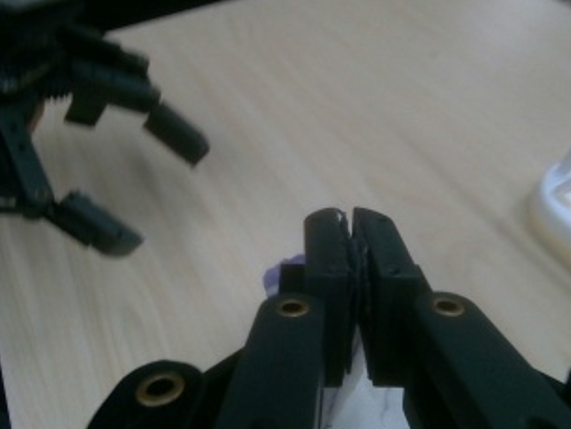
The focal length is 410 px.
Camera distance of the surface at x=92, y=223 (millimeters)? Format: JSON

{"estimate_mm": 201}

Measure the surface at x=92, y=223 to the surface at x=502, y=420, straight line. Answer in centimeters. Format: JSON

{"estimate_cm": 19.6}

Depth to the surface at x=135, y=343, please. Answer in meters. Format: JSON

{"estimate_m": 0.231}

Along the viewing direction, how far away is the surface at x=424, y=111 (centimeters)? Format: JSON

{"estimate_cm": 34.9}

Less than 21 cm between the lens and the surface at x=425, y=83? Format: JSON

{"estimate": false}

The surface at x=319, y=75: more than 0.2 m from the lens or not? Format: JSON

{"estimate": true}

